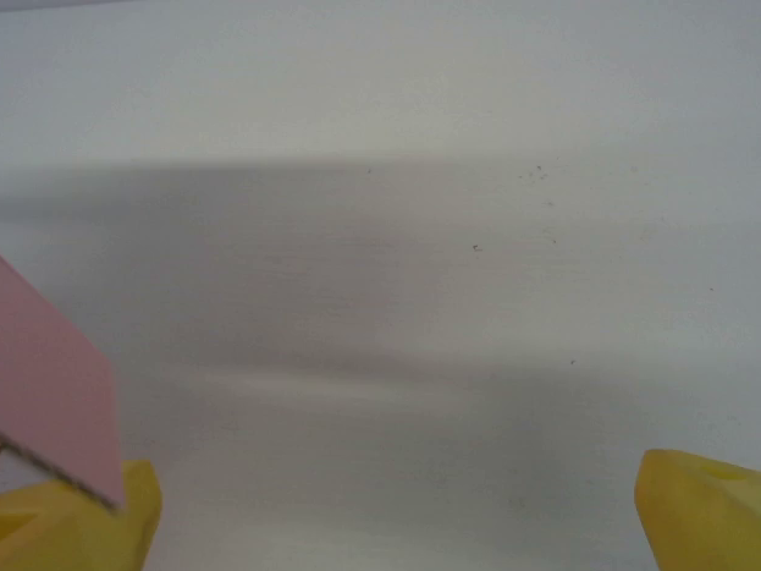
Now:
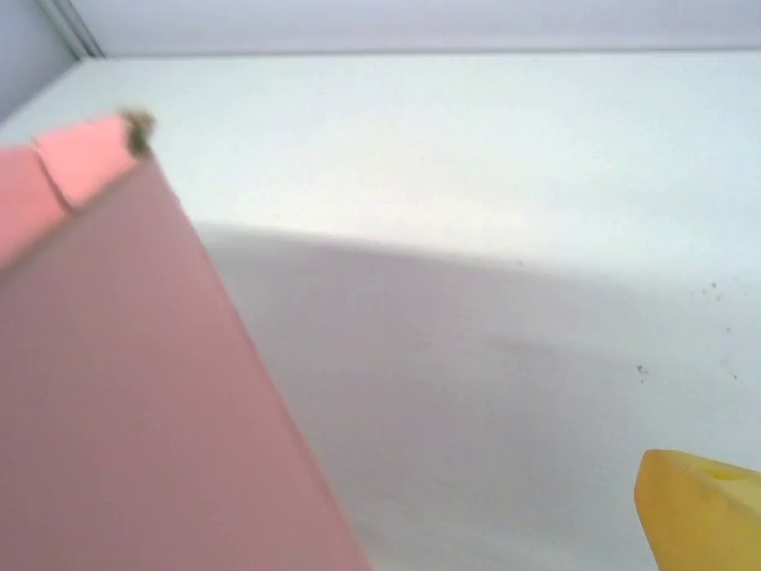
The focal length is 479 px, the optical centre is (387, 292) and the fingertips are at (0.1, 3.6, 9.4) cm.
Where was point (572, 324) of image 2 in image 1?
[415, 218]
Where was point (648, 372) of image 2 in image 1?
[482, 249]
